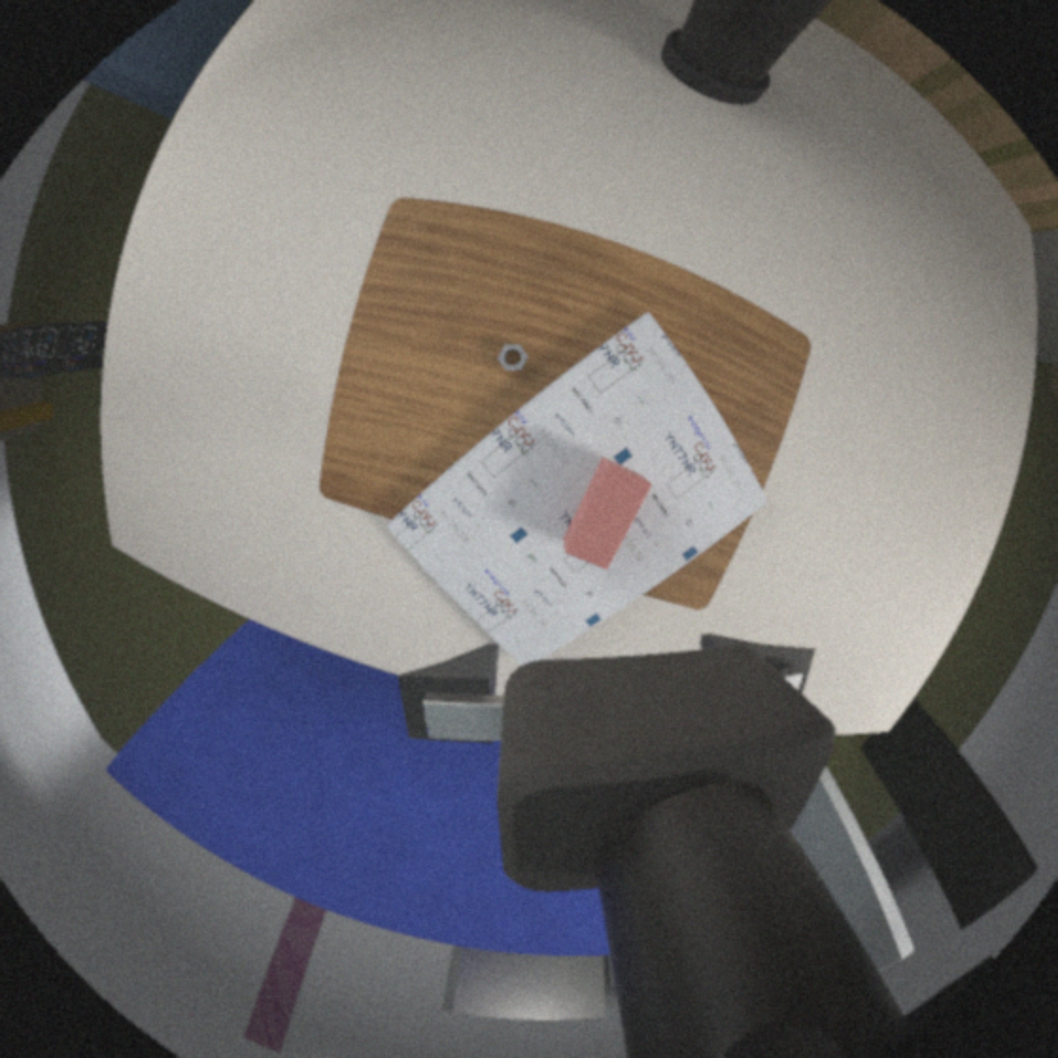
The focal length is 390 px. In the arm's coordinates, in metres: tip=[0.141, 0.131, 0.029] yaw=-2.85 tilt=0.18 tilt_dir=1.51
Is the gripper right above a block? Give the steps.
Block: at (605, 512)
Going straight down, the gripper lands at: (584, 551)
Gap right in the image ≈ 0.008 m
Gap up in the image ≈ 0.036 m
Image right, in the arm's axes = (cos(yaw), sin(yaw)) = (cos(-2.85), sin(-2.85)) = (-0.958, -0.287)
Image up, in the arm's axes = (-sin(yaw), cos(yaw)) = (0.287, -0.958)
Move = gap right × image right + gap up × image up = 0.008 × (-0.958, -0.287) + 0.036 × (0.287, -0.958) = (0.003, -0.037) m
New position = tip + move = (0.141, 0.131) + (0.003, -0.037) = (0.144, 0.094) m
Length of the move = √(0.003² + (-0.037)²) = 0.037 m
Lined up (within 0.02 m)? 0.037 ≥ 0.02, so no
